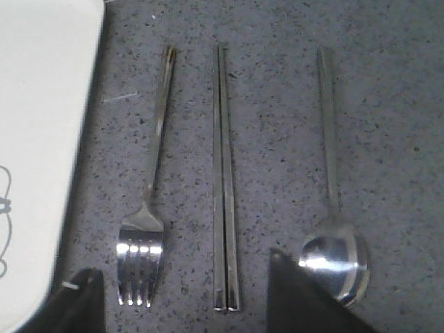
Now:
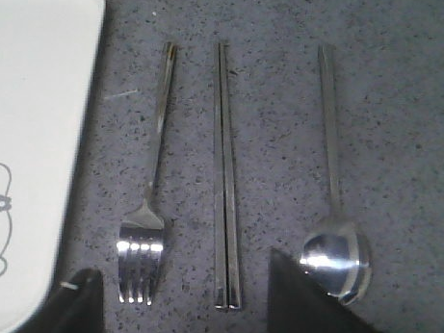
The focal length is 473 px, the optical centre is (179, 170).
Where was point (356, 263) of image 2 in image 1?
[355, 265]
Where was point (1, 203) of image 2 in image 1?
[1, 205]
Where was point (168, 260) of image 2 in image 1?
[167, 262]
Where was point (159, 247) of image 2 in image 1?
[158, 250]
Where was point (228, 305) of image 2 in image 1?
[227, 307]
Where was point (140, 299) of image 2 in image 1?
[139, 302]
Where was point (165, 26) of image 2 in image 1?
[164, 29]
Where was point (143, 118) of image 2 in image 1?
[142, 121]
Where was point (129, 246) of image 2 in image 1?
[128, 249]
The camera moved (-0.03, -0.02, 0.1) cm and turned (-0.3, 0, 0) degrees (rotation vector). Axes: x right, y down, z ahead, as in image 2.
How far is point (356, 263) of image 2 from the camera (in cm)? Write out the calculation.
In image 1: (355, 265)
Lens distortion: small
With the camera's turn undone = (355, 265) rotated by (0.3, 0, 0) degrees = (355, 262)
Disparity in x = 355 - 356 = -1 px, too small to triangulate
Depth ≈ 25.6 cm
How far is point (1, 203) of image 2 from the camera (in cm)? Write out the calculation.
In image 1: (1, 205)
Lens distortion: small
With the camera's turn undone = (1, 205) rotated by (0.3, 0, 0) degrees = (1, 203)
Disparity in x = 1 - 1 = 0 px, too small to triangulate
Depth ≈ 28.0 cm
